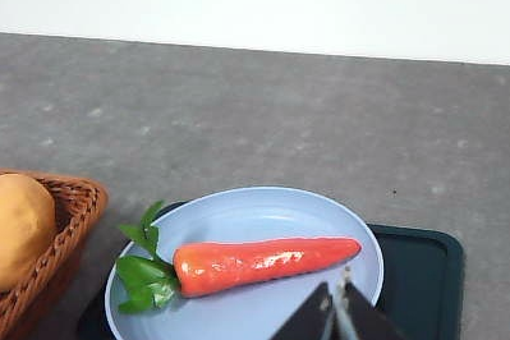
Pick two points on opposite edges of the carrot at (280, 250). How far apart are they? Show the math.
True size ≈ 12.9 cm
Opposite edges: (176, 273), (344, 237)
Size in pixels = √((344 − 176)² + (273 − 237)²) = 172 px
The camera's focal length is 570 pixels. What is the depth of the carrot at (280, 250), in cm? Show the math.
Depth = focal length × true size / size in pixels = 570 × 12.9 / 172 = 42.8 cm
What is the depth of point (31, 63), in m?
0.815
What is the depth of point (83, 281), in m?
0.464
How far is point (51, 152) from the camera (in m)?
0.625
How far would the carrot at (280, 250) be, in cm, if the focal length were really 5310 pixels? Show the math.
Depth = focal length × true size / size in pixels = 5310 × 12.9 / 172 = 398.2 cm
